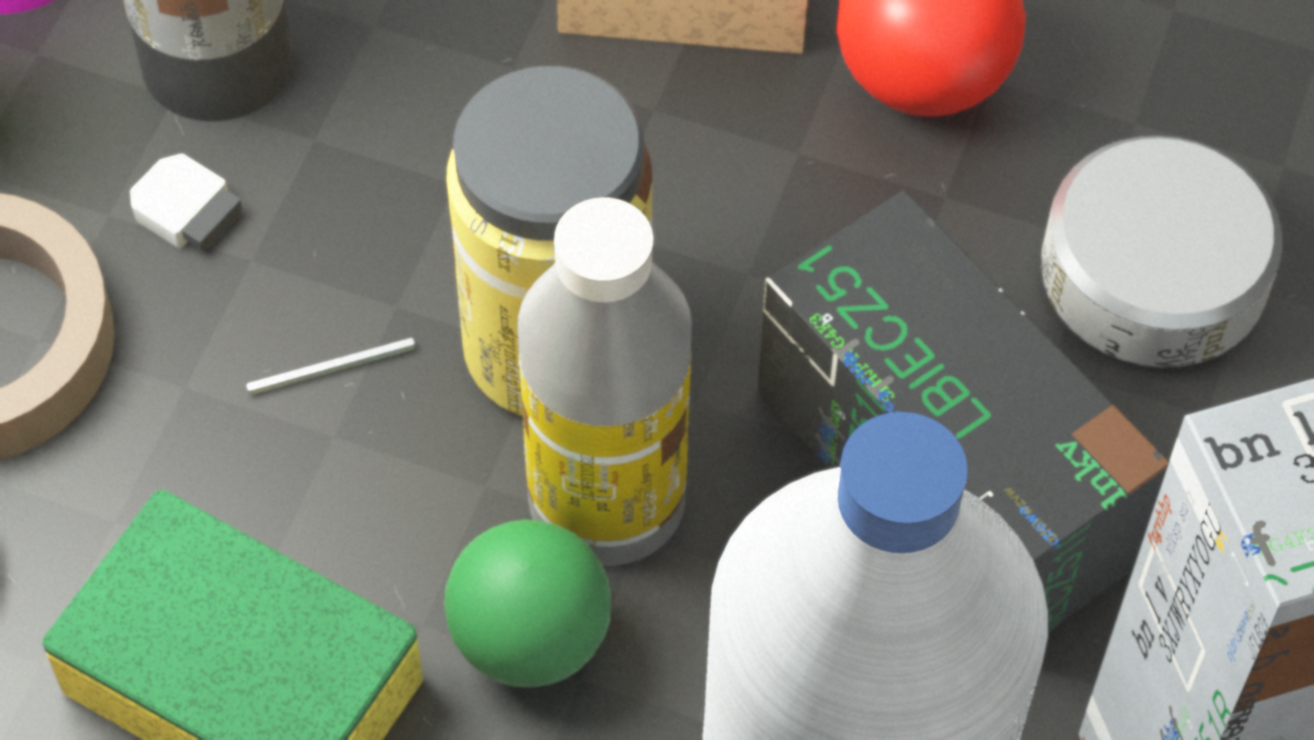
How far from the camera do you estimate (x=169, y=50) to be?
42.44 inches

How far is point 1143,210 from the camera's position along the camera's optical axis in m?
1.054

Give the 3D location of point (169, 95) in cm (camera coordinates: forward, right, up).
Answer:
(110.6, -18.8, 10.6)

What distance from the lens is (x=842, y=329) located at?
0.978m

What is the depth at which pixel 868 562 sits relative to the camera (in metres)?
0.696

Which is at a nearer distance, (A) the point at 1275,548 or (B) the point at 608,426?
(A) the point at 1275,548

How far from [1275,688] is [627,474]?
0.788 feet

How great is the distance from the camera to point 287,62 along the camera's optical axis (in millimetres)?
1118

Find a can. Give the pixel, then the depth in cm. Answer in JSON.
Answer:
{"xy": [1161, 251], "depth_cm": 104.5}

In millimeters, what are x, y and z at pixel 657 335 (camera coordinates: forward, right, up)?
(912, 0, 11)

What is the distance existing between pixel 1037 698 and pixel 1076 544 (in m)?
0.071

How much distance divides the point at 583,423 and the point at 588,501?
5.3 centimetres

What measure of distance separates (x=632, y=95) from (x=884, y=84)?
10.3 cm

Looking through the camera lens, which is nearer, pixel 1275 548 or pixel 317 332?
pixel 1275 548

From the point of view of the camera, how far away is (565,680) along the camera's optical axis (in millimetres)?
994

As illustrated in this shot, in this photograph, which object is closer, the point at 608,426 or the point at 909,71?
the point at 608,426

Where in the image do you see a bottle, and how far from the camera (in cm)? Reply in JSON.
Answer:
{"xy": [606, 386], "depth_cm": 91.4}

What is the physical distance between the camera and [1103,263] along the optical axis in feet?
3.420

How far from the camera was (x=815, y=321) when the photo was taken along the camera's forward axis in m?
0.980
